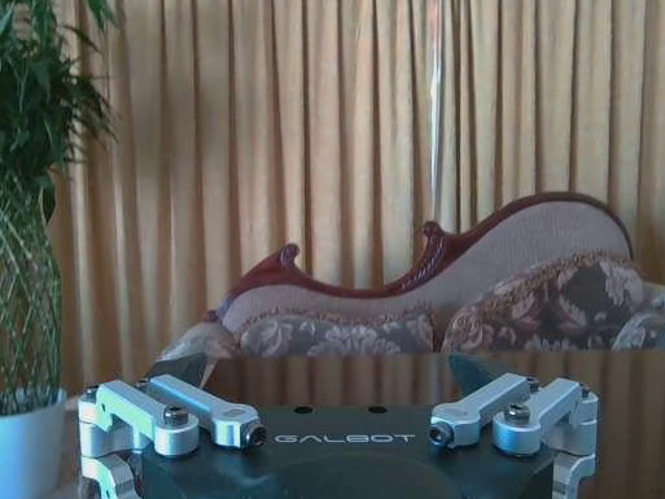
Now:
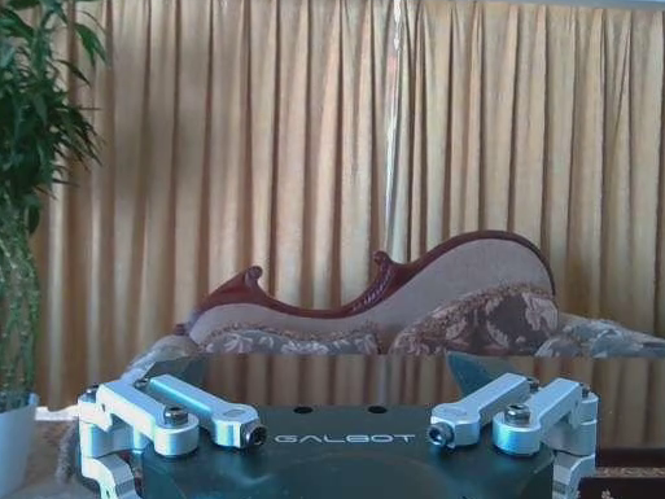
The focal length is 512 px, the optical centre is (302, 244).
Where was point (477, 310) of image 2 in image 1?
[547, 283]
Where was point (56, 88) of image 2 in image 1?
[62, 58]
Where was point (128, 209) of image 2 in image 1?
[152, 187]
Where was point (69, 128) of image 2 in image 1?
[79, 101]
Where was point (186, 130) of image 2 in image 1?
[208, 98]
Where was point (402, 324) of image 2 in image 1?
[459, 303]
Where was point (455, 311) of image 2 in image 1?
[521, 286]
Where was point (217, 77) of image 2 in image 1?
[238, 37]
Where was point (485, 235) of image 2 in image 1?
[550, 197]
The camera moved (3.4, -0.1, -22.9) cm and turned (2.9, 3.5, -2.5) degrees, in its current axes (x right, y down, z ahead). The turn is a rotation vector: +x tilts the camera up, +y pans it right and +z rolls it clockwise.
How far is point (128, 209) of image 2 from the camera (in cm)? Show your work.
In image 1: (152, 187)
Lens distortion: small
Corrected for the turn = (152, 187) rotated by (-2.9, -3.5, 2.5) degrees = (120, 205)
Parallax in x = 120 - 128 = -8 px, too small to triangulate
Depth ≈ 272.0 cm
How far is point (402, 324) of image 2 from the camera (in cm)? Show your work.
In image 1: (459, 303)
Lens distortion: small
Corrected for the turn = (459, 303) rotated by (-2.9, -3.5, 2.5) degrees = (423, 334)
Parallax in x = 423 - 402 = 21 px
Pixels from centre = 423 - 302 = 121 px
Depth = (focal length · move right - pixels from centre · move ahead) / parallax = (512 · 3.4 - 121 · (-22.9)) / 21 = (1740.8 - (-2770.9)) / 21 = 4511.7 / 21 = 214.8 cm
